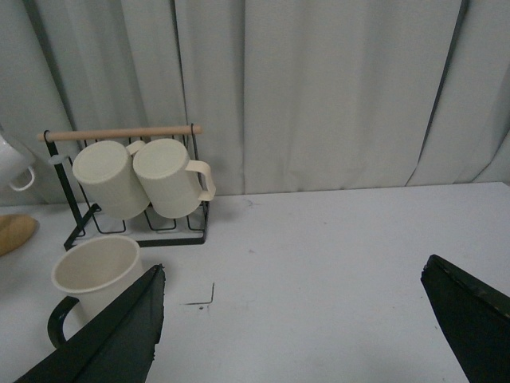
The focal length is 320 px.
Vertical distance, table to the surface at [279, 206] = 0.0 centimetres
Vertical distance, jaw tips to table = 26.3 centimetres
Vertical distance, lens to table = 33.4 centimetres
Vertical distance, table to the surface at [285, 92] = 21.4 centimetres
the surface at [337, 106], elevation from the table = 18.6 centimetres
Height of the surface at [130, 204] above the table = 9.1 centimetres
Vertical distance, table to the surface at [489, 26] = 30.2 centimetres
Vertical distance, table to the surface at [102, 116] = 18.9 centimetres
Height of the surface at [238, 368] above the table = 0.0 centimetres
